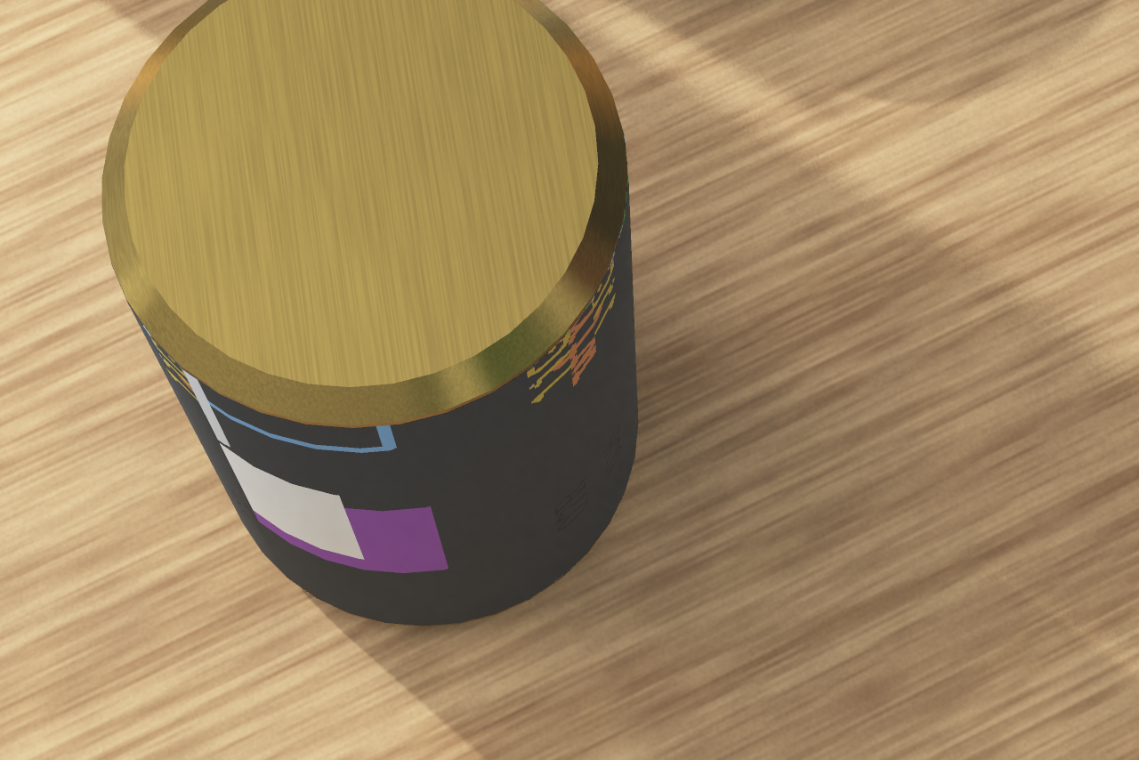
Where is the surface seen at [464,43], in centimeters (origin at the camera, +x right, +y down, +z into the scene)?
(-1.5, -4.7, 35.8)

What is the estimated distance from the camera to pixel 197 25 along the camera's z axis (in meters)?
0.360

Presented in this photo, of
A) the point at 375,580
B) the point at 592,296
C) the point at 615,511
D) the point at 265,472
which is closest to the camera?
the point at 592,296

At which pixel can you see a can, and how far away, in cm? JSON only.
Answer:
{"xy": [388, 288], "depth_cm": 34.5}

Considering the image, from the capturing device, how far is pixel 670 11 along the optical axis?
0.483 m

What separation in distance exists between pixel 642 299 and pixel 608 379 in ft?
0.261

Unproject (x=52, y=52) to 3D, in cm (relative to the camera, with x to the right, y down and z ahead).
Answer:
(-9.9, -6.3, 48.5)

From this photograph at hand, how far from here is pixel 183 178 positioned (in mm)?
352

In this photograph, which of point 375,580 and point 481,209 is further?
point 375,580

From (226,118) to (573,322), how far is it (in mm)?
57

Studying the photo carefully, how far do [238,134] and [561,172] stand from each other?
0.150 ft

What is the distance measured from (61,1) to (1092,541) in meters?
0.219

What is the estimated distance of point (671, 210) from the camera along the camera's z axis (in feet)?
1.535

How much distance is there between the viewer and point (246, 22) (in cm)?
36.0

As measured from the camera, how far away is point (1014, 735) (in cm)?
43.1

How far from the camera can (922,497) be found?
0.446 m

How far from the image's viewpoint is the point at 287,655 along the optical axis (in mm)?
440

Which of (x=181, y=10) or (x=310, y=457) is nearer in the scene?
(x=310, y=457)
